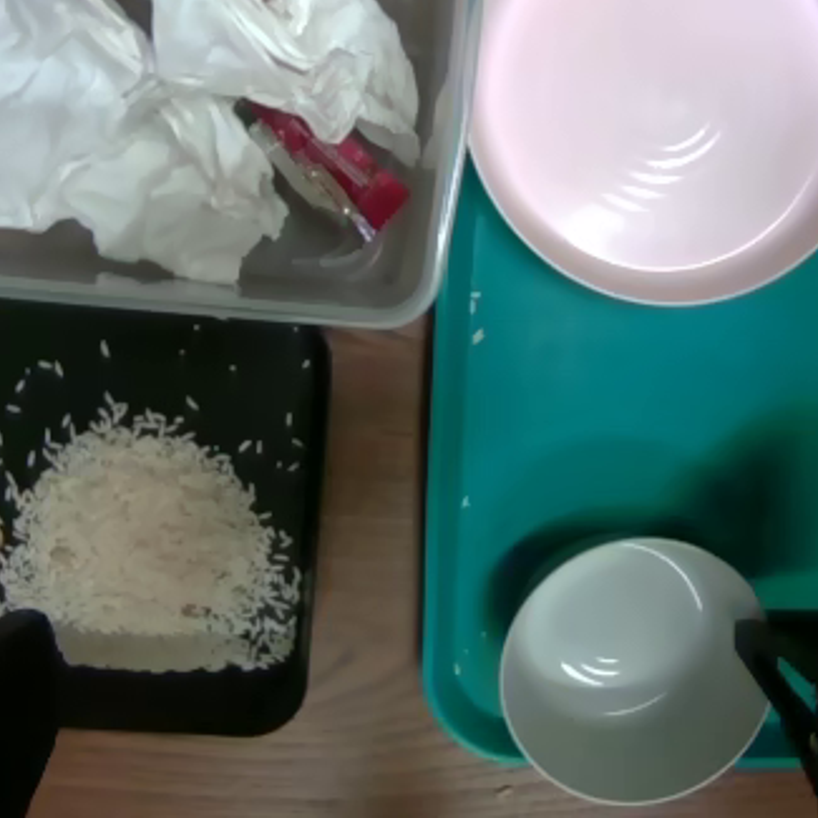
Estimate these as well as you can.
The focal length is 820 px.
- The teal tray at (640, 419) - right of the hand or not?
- yes
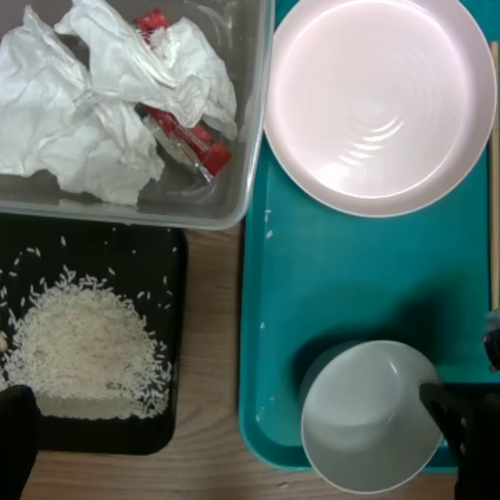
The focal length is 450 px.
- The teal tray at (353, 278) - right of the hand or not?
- yes
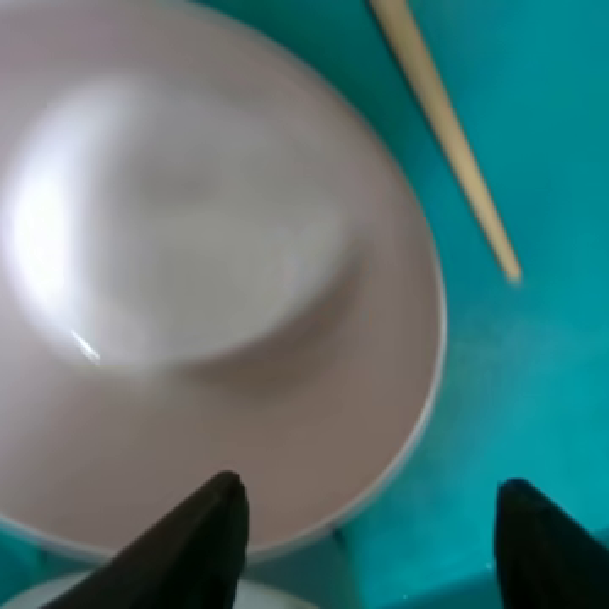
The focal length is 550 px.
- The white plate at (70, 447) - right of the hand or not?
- no
